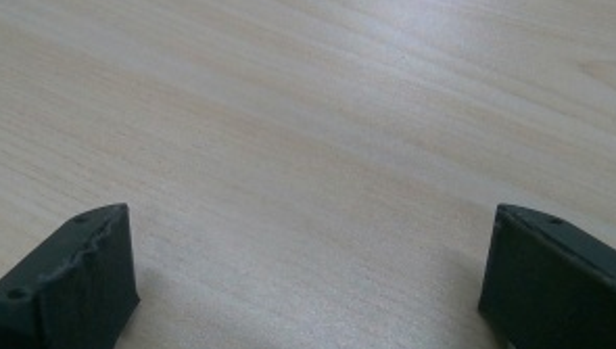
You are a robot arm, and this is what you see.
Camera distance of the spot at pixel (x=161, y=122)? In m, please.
Around 0.128 meters
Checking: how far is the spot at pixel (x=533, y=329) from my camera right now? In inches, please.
Around 3.1 inches
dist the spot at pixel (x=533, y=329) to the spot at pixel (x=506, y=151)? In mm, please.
Around 65 millimeters
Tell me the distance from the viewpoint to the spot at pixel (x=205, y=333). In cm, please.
Around 9.9 centimeters
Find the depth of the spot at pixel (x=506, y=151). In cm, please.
Around 13.2 centimeters
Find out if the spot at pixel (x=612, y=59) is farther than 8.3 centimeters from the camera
Yes
